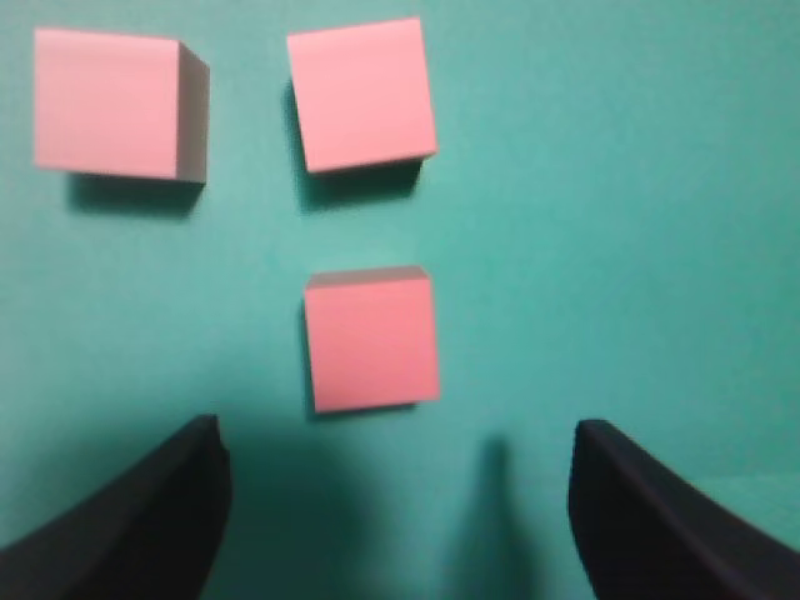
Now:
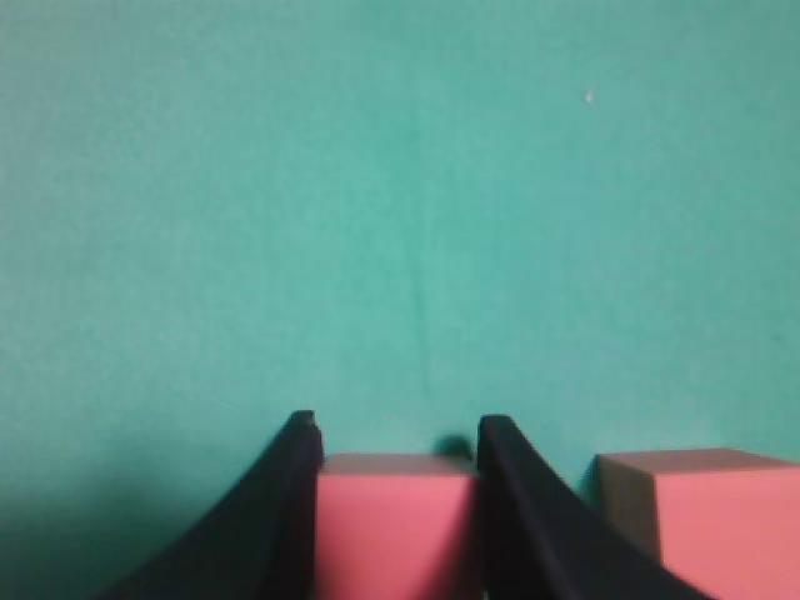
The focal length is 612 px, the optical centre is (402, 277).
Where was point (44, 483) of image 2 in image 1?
out of view
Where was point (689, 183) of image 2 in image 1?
out of view
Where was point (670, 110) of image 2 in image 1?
out of view
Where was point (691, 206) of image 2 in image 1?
out of view
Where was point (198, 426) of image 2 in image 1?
out of view
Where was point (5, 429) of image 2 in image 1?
out of view
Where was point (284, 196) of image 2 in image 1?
out of view
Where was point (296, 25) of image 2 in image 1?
out of view
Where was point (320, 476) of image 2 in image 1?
on the gripper
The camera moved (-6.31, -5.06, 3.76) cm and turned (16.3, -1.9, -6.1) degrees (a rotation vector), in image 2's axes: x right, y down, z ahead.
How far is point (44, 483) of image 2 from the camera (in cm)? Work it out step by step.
In image 1: out of view, so can't triangulate
Depth by eye ≈ 13.4 cm
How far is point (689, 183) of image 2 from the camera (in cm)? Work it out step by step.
In image 1: out of view, so can't triangulate
Depth by eye ≈ 14.6 cm
